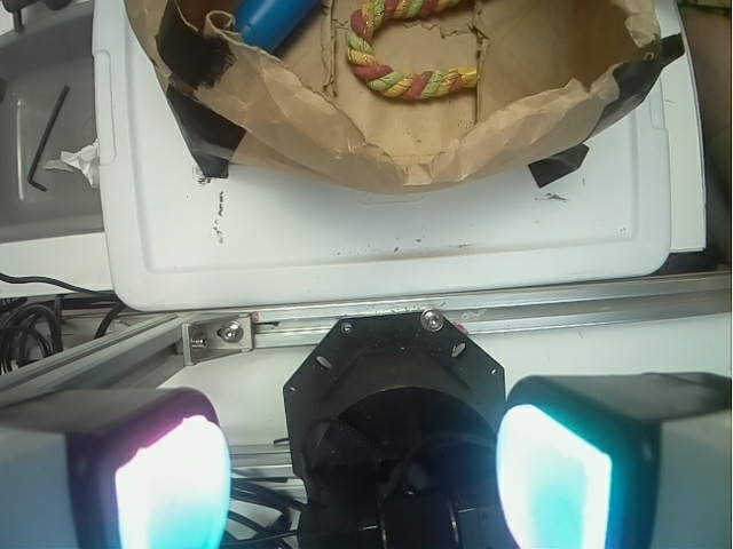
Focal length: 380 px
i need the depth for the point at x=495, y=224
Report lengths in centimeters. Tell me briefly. The point at x=495, y=224 is at a depth of 26.0 cm.
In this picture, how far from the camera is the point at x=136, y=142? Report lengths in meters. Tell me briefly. From the viewpoint of this photo, the point at x=136, y=142 is 0.264 m away.
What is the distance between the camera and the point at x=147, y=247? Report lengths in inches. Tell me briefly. The point at x=147, y=247 sits 10.5 in from the camera.
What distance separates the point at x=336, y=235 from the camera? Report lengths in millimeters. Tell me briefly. From where the picture was taken, the point at x=336, y=235 is about 264 mm away.
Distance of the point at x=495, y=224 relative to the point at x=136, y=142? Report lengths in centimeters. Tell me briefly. Measured point to point, the point at x=136, y=142 and the point at x=495, y=224 are 26.2 cm apart.
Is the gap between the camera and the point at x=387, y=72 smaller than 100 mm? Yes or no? no
